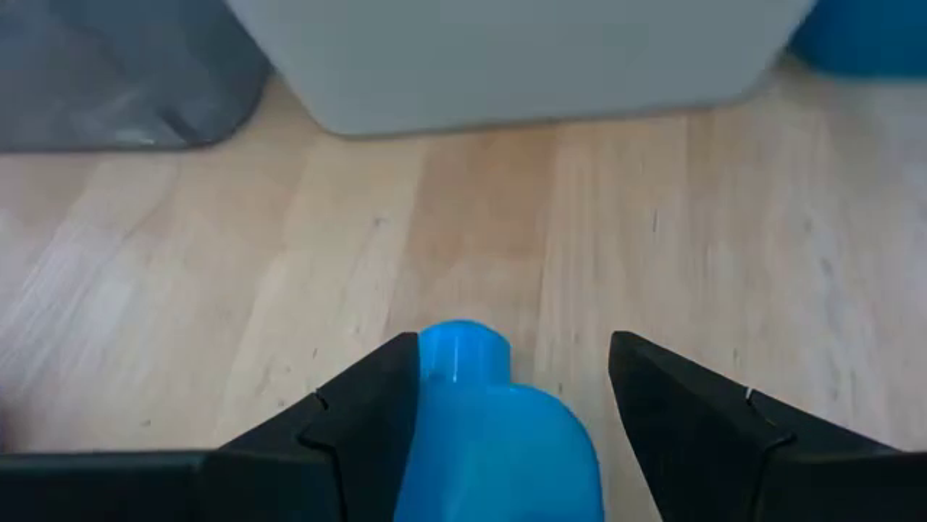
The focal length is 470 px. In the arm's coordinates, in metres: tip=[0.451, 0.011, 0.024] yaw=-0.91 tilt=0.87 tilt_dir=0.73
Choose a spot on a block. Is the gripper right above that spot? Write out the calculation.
Block: at (493, 427)
Going straight down, the gripper lands at: (510, 359)
Error right in the image ≈ -0.004 m
Error up in the image ≈ -0.018 m
Image right, in the arm's axes = (cos(yaw), sin(yaw)) = (cos(-0.91), sin(-0.91)) = (0.614, -0.790)
Image up, in the arm's axes = (-sin(yaw), cos(yaw)) = (0.790, 0.614)
Move = error right · image right + error up · image up = -0.004 · (0.614, -0.790) + (-0.018) · (0.790, 0.614) = (-0.017, -0.008) m
Goal = tip + move = (0.451, 0.011) + (-0.017, -0.008) = (0.434, 0.003) m
Length of the move = √((-0.017)² + (-0.008)²) = 0.019 m
Lined up (within 0.02 m)? 0.019 < 0.02, so yes
